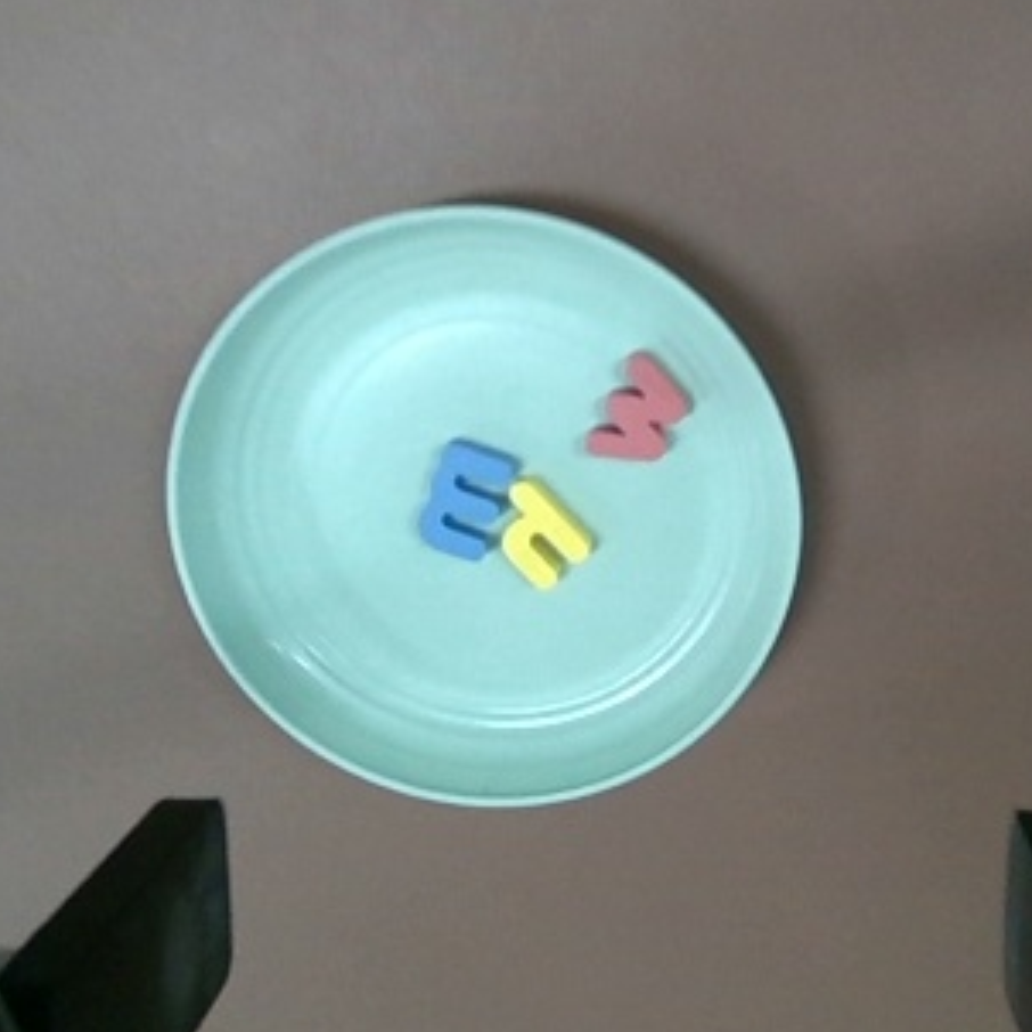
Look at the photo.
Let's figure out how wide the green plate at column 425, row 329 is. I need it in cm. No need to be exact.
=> Probably around 20 cm.
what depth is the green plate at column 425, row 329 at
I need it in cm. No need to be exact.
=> 42 cm, roughly.
